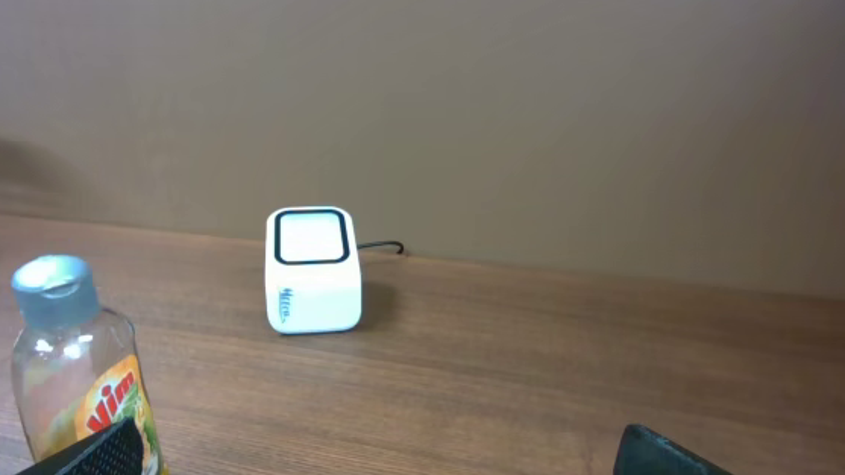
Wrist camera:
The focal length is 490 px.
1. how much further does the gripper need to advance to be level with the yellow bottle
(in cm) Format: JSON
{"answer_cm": 11.3}
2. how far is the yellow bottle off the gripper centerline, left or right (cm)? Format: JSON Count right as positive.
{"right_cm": -14.2}
